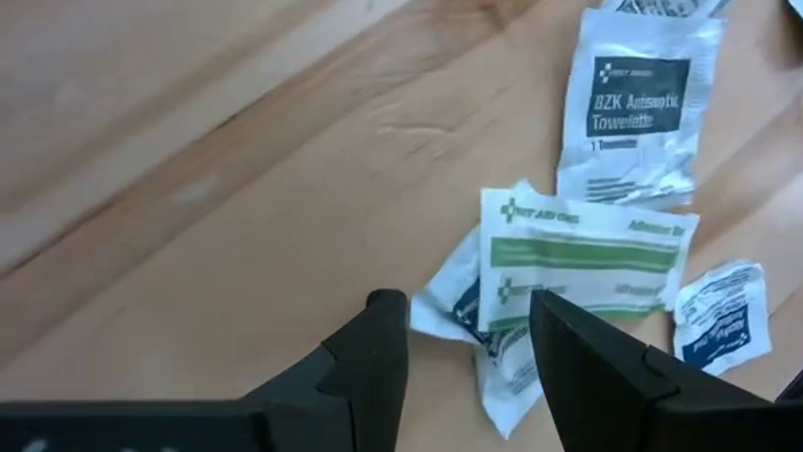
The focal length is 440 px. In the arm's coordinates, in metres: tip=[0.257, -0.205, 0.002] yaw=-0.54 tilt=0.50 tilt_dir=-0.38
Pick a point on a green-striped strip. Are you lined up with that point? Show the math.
Green-striped strip: at (515, 252)
Spot straight below the gripper: (473, 310)
Offset right in the picture ≈ 0.011 m
Offset up in the picture ≈ 0.013 m
Picture right, in the arm's axes = (cos(yaw), sin(yaw)) = (cos(-0.54), sin(-0.54)) = (0.858, -0.514)
Picture up, in the arm's axes = (-sin(yaw), cos(yaw)) = (0.514, 0.858)
Move = offset right × picture right + offset up × picture up = 0.011 × (0.858, -0.514) + 0.013 × (0.514, 0.858) = (0.016, 0.005) m
New position = tip + move = (0.257, -0.205) + (0.016, 0.005) = (0.273, -0.200) m
Distance to move = √(0.016² + 0.005²) = 0.017 m
Lined up (within 0.02 m)? 0.017 < 0.02, so yes
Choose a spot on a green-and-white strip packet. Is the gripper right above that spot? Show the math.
Green-and-white strip packet: at (596, 252)
Spot straight below the gripper: (473, 310)
Offset right in the picture ≈ 0.038 m
Offset up in the picture ≈ 0.010 m
Picture right, in the arm's axes = (cos(yaw), sin(yaw)) = (cos(-0.54), sin(-0.54)) = (0.858, -0.514)
Picture up, in the arm's axes = (-sin(yaw), cos(yaw)) = (0.514, 0.858)
Move = offset right × picture right + offset up × picture up = 0.038 × (0.858, -0.514) + 0.010 × (0.514, 0.858) = (0.038, -0.011) m
New position = tip + move = (0.257, -0.205) + (0.038, -0.011) = (0.295, -0.216) m
Distance to move = √(0.038² + (-0.011)²) = 0.040 m
Lined up (within 0.02 m)? 0.040 ≥ 0.02, so no
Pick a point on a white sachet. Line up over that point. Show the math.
White sachet: at (721, 338)
Spot straight below the gripper: (473, 310)
Offset right in the picture ≈ 0.110 m
Offset up in the picture ≈ -0.036 m
Picture right, in the arm's axes = (cos(yaw), sin(yaw)) = (cos(-0.54), sin(-0.54)) = (0.858, -0.514)
Picture up, in the arm's axes = (-sin(yaw), cos(yaw)) = (0.514, 0.858)
Move = offset right × picture right + offset up × picture up = 0.110 × (0.858, -0.514) + (-0.036) × (0.514, 0.858) = (0.076, -0.087) m
New position = tip + move = (0.257, -0.205) + (0.076, -0.087) = (0.333, -0.292) m
Distance to move = √(0.076² + (-0.087)²) = 0.116 m
Lined up already (within 0.02 m)? 0.116 ≥ 0.02, so no
